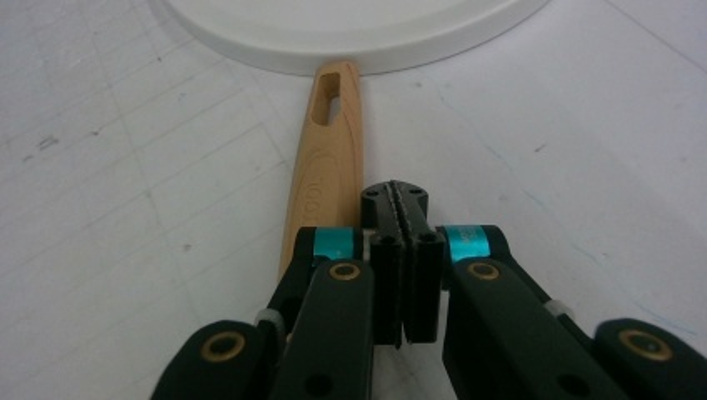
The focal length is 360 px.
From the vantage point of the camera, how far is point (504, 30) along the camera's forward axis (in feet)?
0.427

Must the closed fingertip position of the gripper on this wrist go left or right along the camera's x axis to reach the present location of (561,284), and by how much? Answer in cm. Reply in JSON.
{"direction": "right", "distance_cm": 4.7}

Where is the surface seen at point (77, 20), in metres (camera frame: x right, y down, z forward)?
(-0.131, -0.085, 0.171)

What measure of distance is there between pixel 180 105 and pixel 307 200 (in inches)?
3.26

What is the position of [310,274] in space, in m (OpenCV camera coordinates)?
(-0.008, 0.015, 0.073)

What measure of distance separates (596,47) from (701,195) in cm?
5.8

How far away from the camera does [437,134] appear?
119 mm

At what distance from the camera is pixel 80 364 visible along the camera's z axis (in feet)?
0.354

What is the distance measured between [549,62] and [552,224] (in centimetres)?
5.9

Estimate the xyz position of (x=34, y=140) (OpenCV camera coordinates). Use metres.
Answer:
(-0.129, -0.024, 0.146)

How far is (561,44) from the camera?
126 millimetres

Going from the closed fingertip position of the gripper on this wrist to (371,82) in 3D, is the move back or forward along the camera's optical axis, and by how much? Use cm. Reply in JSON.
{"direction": "forward", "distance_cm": 1.9}

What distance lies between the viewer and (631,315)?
0.091 metres

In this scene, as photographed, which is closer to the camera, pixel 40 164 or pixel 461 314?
pixel 461 314

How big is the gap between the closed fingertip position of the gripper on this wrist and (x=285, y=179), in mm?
35

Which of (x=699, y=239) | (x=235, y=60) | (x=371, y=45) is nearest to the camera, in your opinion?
(x=699, y=239)

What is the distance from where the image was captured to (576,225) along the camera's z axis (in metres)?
0.101

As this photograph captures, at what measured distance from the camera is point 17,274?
0.404 ft

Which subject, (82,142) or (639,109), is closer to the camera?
(639,109)

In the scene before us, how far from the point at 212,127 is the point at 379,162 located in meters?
0.064

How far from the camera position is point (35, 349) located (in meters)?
0.112

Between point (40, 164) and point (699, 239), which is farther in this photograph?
point (40, 164)

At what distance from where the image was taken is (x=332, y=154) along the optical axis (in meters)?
0.096

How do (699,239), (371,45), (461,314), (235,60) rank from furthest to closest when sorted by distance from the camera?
(235,60), (371,45), (699,239), (461,314)

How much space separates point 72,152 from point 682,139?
0.686 feet

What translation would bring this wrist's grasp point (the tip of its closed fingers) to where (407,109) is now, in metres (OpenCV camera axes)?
(0.010, -0.038, 0.012)
